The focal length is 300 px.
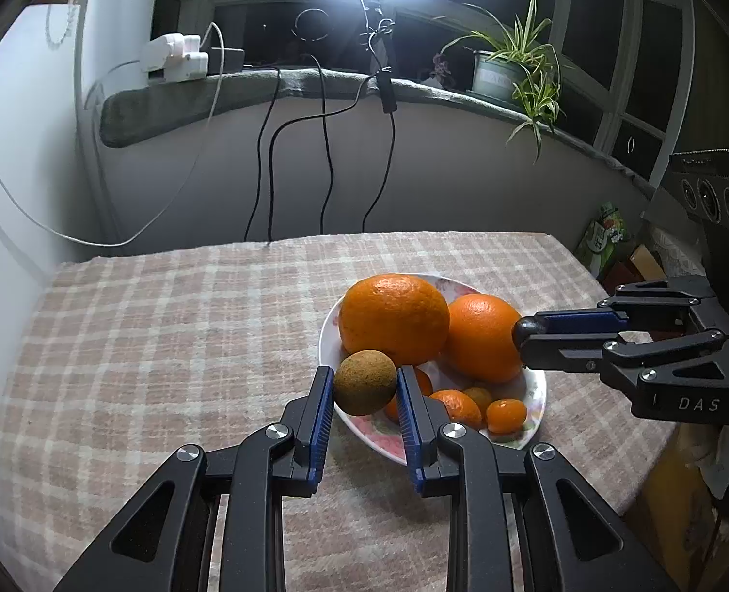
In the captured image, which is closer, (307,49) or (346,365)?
(346,365)

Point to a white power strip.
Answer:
[175,59]

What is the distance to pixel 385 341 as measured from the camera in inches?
6.97

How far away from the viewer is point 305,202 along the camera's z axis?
1.526ft

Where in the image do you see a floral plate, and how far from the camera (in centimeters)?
(534, 398), 19.0 centimeters

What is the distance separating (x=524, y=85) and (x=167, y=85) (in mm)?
555

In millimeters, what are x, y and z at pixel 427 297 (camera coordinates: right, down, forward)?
(38, 1, 179)

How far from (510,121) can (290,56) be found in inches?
15.86

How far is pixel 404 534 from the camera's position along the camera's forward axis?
0.137 meters

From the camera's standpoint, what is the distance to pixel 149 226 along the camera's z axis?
15.62 inches

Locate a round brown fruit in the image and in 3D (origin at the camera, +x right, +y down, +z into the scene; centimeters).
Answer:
(365, 382), at (0.0, 3.2, 10.7)

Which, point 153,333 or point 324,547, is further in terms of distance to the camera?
point 153,333

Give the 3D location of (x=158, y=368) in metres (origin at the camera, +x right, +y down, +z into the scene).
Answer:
(-0.166, 0.058, 0.194)

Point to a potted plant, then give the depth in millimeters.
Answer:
(512,73), 393 millimeters

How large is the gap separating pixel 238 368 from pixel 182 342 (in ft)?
0.193

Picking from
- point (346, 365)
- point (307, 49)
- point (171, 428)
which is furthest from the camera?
point (307, 49)

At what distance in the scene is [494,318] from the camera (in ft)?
0.641

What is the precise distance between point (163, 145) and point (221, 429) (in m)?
0.400

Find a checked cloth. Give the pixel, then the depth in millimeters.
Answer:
[178, 325], 228 millimeters

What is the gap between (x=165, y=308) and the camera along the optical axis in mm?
238

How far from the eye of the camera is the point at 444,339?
195 millimetres

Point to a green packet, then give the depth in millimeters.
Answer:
[602, 236], 650 millimeters

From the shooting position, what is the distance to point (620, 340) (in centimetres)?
9.9
